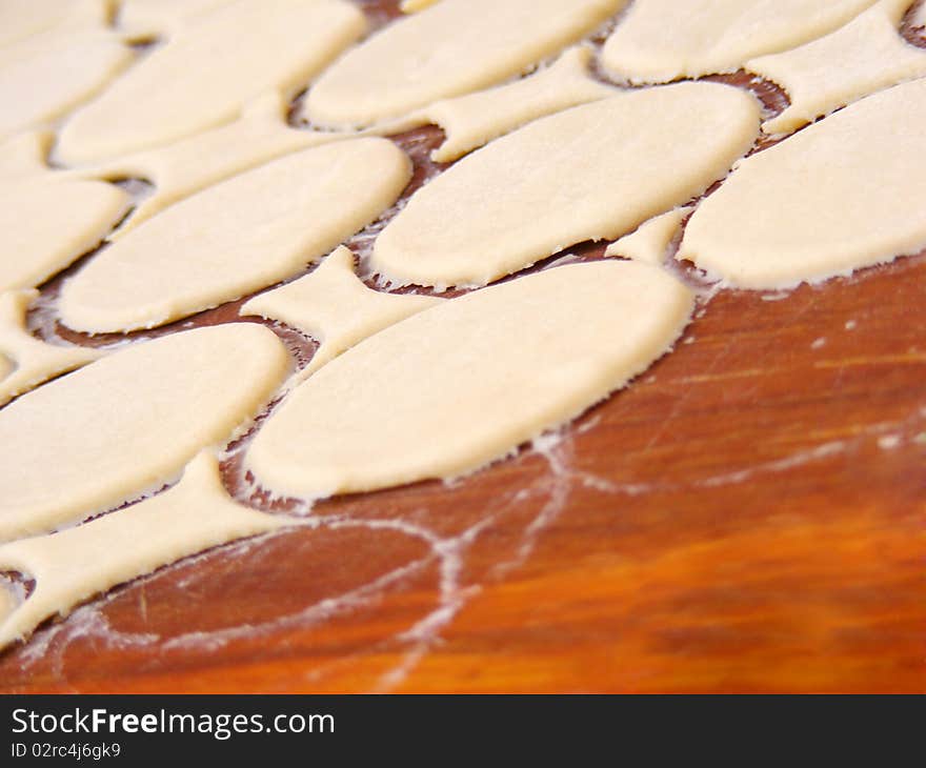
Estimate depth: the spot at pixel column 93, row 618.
Roughly 26.5 cm.

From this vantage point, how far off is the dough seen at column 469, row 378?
Approximately 27.3 cm.

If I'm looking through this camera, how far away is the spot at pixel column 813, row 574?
The camera is 23.7 cm from the spot at pixel column 813, row 574.

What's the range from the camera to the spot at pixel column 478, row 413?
The camera is 26.6 cm from the spot at pixel column 478, row 413.

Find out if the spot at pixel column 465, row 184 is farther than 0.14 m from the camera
yes

